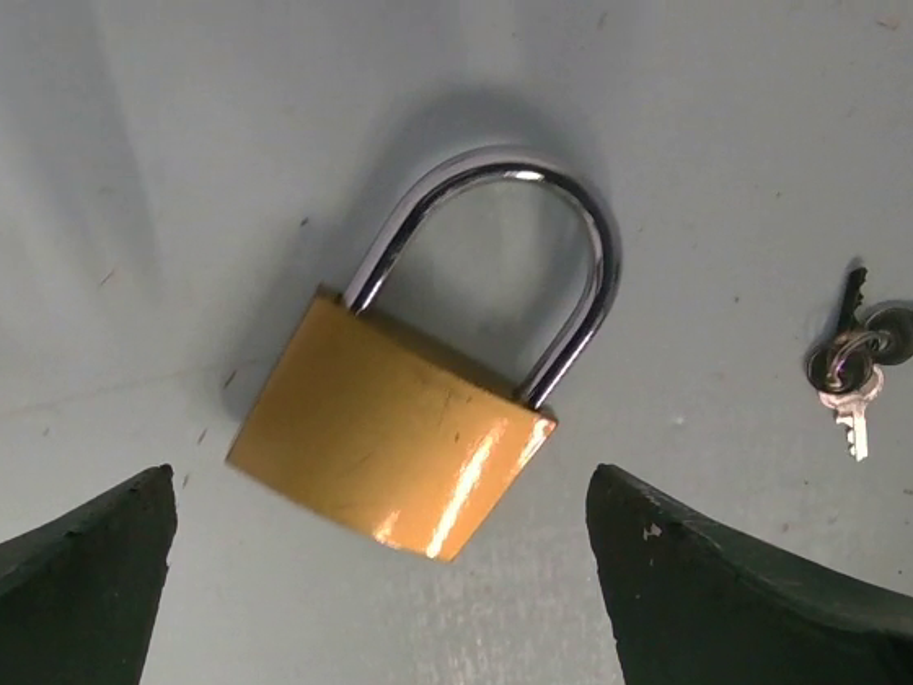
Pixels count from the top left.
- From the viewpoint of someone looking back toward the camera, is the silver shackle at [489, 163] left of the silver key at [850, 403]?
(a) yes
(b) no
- (b) no
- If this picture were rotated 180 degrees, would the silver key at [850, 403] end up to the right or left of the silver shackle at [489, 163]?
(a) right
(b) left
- (b) left
